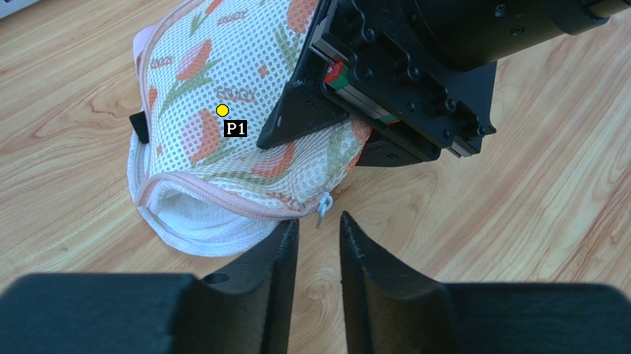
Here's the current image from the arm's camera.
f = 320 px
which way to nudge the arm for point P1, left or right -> left
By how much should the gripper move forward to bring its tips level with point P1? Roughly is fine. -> around 0.04 m
